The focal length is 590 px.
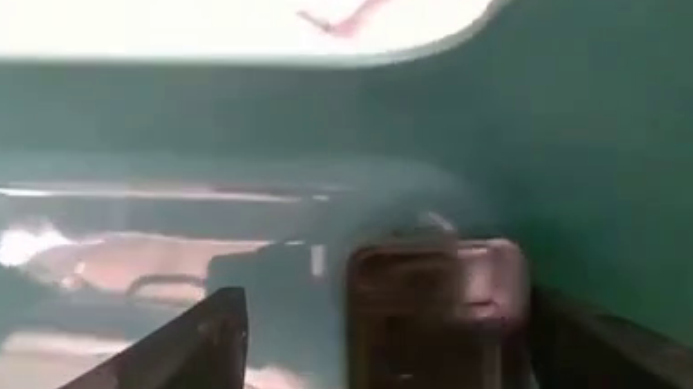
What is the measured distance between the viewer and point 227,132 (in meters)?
0.156

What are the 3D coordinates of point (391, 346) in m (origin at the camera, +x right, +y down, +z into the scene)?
(0.008, 0.026, 0.098)

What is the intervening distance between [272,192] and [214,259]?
0.090ft

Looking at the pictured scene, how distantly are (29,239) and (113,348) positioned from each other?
1.69 inches

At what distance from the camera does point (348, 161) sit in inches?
6.56

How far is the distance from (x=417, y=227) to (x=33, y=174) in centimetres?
11.8

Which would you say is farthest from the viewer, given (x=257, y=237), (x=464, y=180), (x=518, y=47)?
(x=257, y=237)

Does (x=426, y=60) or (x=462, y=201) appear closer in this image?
(x=426, y=60)

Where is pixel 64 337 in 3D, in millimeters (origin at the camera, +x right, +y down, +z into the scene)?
(-88, 45, 180)

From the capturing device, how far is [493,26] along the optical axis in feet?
0.288

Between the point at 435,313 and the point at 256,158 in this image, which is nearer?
the point at 435,313

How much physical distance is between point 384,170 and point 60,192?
101 millimetres

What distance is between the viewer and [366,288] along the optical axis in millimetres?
100

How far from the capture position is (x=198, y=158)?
0.171m

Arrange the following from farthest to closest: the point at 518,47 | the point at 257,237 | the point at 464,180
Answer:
the point at 257,237
the point at 464,180
the point at 518,47

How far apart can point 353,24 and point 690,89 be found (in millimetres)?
121

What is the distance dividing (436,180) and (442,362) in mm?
75

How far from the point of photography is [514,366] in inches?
3.84

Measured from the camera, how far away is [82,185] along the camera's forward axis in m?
0.179

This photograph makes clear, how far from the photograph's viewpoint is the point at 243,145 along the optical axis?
16.3cm

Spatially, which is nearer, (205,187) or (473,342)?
(473,342)

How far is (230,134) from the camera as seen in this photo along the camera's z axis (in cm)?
15.7

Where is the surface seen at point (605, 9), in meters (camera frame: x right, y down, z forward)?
(0.033, -0.024, 0.075)
